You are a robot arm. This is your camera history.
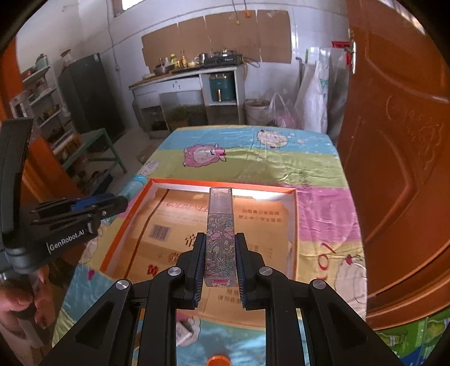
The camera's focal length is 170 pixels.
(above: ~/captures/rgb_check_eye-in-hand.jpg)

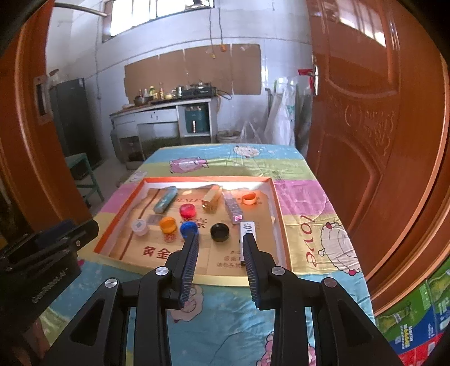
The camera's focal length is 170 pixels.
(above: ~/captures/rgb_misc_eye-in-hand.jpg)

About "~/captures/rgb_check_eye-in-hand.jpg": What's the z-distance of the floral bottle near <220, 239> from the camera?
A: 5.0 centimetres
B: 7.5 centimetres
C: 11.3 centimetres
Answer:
C
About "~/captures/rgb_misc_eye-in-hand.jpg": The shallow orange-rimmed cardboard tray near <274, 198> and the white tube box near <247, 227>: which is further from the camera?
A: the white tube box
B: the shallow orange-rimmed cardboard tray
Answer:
B
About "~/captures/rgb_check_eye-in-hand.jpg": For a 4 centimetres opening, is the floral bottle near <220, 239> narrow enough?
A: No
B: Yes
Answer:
B
